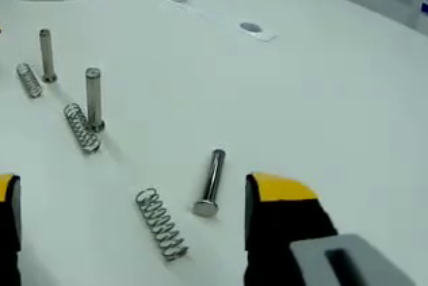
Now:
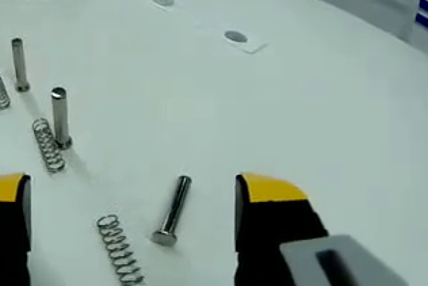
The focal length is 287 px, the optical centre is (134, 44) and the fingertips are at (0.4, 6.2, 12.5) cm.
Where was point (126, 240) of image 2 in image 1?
[167, 213]
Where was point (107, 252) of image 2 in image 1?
[148, 227]
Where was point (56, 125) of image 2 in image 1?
[89, 109]
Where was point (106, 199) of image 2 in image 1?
[140, 177]
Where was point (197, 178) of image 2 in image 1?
[229, 152]
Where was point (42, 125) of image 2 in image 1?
[74, 110]
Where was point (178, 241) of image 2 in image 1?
[219, 211]
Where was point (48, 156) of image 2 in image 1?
[82, 139]
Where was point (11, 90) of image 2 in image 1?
[40, 81]
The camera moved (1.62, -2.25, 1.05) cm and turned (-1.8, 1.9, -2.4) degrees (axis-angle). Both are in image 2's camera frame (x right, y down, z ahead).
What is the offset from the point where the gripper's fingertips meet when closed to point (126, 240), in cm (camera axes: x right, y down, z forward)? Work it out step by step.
In image 1: (167, 213)
Lens distortion: too large to triangulate
Estimated depth ≈ 15.9 cm
Right of the camera ≈ -0.5 cm
Down from the camera ≈ 13.1 cm
From the fingertips = (right, down, depth) − fingertips = (-0.5, 13.1, 15.9) − (0.4, 6.2, 12.5) = (-0.9, 6.9, 3.4) cm
Between the fingers? no
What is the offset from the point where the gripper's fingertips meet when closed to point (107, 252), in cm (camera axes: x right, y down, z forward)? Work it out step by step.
In image 1: (148, 227)
Lens distortion: too large to triangulate
Estimated depth ≈ 14.9 cm
Right of the camera ≈ -1.7 cm
Down from the camera ≈ 13.5 cm
From the fingertips = (right, down, depth) − fingertips = (-1.7, 13.5, 14.9) − (0.4, 6.2, 12.5) = (-2.1, 7.3, 2.4) cm
Between the fingers? no
